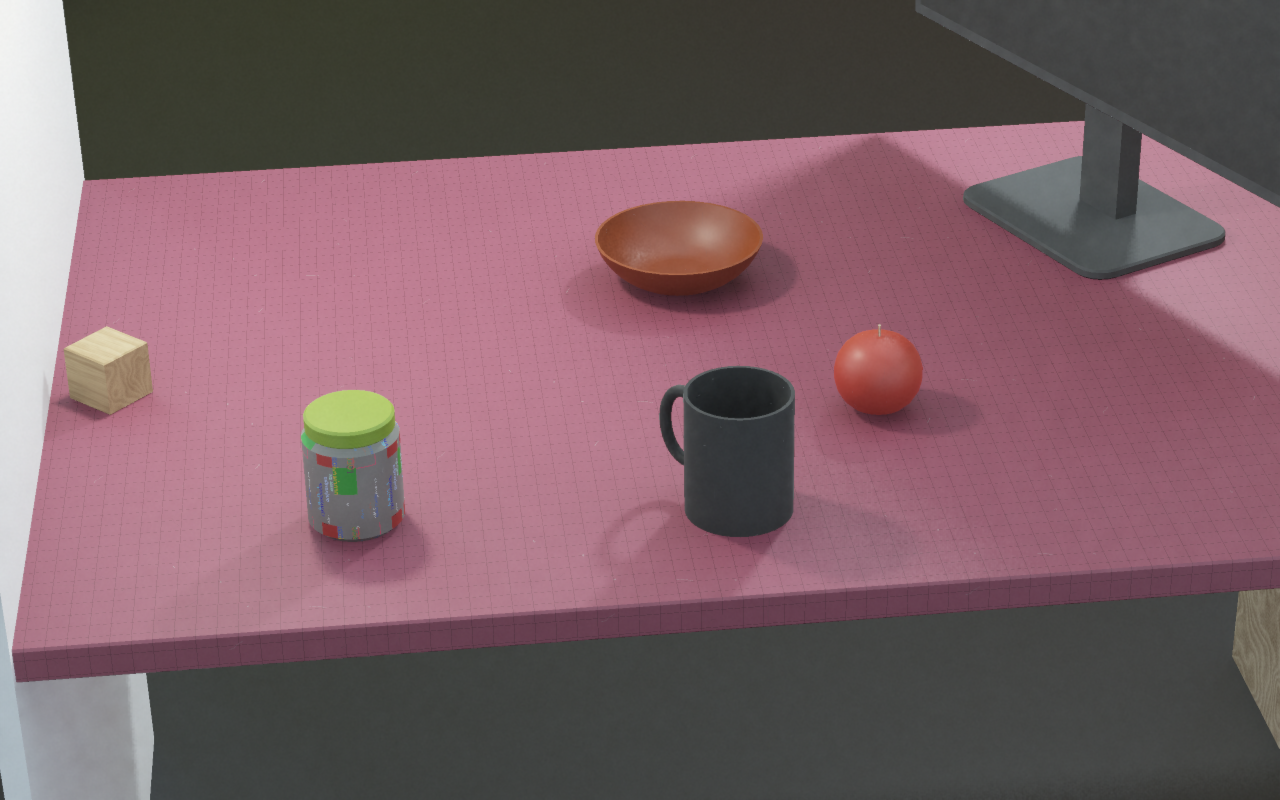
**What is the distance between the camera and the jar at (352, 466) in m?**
Roughly 2.19 metres.

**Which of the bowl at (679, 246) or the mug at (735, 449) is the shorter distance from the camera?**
The mug.

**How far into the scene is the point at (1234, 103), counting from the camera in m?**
Roughly 2.47 metres.

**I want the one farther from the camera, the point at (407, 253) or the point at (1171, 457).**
The point at (407, 253).

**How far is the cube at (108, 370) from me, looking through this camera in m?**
Roughly 2.39 metres.

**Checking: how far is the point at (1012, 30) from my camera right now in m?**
Roughly 2.73 metres.

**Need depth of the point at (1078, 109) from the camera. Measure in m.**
Roughly 4.67 metres.

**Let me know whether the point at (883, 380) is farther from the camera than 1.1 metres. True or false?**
True.

